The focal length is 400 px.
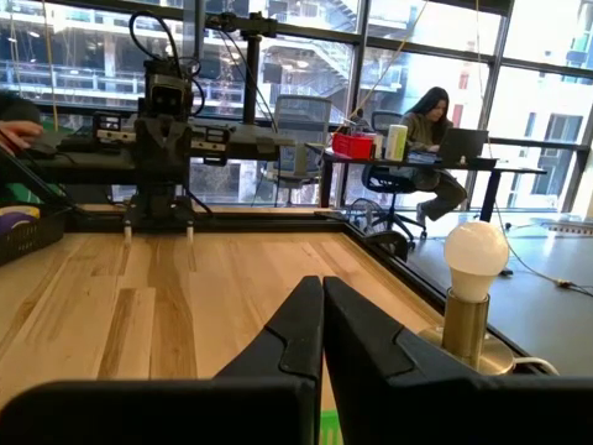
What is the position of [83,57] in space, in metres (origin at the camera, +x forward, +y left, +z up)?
(3.126, 1.696, 1.311)

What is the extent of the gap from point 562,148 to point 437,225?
2161 millimetres

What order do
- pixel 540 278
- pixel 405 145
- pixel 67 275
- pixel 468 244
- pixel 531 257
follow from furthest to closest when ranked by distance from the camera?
pixel 531 257
pixel 540 278
pixel 405 145
pixel 67 275
pixel 468 244

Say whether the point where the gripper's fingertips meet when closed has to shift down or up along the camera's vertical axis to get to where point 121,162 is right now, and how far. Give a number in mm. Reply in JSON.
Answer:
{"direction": "up", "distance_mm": 171}

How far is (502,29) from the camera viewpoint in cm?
402.3

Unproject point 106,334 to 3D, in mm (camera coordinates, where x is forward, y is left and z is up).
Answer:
(421, 203, -119)

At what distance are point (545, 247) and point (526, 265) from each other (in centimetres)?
66.8

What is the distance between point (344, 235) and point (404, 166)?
6.155 ft

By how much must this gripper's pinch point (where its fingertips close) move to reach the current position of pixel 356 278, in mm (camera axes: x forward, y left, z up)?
(513, -84, -68)

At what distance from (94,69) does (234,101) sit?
1.136 metres

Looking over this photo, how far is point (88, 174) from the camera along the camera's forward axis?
962 mm

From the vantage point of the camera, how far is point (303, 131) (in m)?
3.250

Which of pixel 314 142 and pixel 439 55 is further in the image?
pixel 439 55

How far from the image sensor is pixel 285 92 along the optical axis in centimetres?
356.4

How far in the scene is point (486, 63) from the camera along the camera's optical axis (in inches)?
160.41

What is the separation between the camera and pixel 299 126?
3.227 m

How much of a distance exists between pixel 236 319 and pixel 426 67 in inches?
157.39

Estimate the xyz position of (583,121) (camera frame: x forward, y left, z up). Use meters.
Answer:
(4.699, -3.348, 1.175)

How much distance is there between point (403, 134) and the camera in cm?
252.9

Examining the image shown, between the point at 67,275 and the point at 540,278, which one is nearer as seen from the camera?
the point at 67,275

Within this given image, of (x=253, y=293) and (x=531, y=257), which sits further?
(x=531, y=257)

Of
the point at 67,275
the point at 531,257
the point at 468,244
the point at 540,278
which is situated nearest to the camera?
the point at 468,244

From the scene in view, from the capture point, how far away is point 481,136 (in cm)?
289.4

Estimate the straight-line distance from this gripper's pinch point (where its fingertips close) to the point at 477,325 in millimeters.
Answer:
350

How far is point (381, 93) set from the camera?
3.822 metres

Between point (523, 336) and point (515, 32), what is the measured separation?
131.08 inches

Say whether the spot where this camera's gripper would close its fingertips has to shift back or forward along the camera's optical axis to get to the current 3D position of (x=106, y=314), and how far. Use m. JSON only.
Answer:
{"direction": "forward", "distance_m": 0.348}
